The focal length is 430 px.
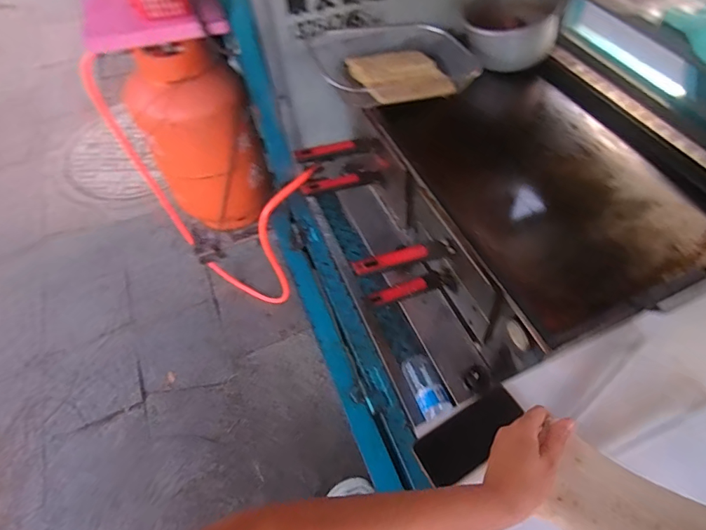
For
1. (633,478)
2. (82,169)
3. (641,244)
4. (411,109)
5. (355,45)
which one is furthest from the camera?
(82,169)

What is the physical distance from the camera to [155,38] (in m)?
1.069

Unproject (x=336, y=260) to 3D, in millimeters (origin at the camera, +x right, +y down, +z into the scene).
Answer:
(-38, -13, 1148)

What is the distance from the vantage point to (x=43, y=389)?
1625 millimetres

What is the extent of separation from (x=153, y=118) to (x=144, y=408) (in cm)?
96.3

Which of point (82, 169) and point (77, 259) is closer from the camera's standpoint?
point (77, 259)

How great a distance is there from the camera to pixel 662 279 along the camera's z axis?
645mm

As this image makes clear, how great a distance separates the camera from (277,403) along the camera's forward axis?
59.67 inches

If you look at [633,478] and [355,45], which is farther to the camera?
[355,45]

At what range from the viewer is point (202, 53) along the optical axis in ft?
3.572

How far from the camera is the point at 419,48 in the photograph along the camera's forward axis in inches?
43.12

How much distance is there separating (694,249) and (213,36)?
1.115 metres

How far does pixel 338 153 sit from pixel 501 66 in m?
0.497

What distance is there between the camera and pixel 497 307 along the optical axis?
708 millimetres

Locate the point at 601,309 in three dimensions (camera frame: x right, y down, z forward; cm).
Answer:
(38.3, 7.0, 61.7)

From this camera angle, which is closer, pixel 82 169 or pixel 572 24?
pixel 572 24

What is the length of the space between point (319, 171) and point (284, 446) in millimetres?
890

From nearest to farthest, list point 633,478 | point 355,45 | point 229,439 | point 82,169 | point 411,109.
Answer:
1. point 633,478
2. point 411,109
3. point 355,45
4. point 229,439
5. point 82,169

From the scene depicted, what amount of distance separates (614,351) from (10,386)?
1896 mm

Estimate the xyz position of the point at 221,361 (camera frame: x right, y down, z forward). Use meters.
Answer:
(-0.457, 0.347, 1.620)

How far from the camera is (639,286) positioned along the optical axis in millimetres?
626

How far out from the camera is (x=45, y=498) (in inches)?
57.13

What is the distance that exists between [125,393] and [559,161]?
1549 millimetres
